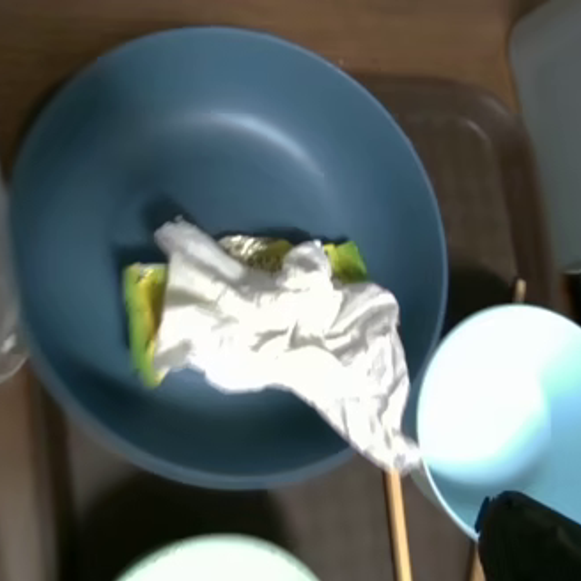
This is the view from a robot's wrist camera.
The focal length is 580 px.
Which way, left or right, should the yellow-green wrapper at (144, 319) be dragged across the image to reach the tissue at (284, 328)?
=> Right
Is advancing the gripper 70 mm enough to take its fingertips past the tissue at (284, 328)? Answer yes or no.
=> No
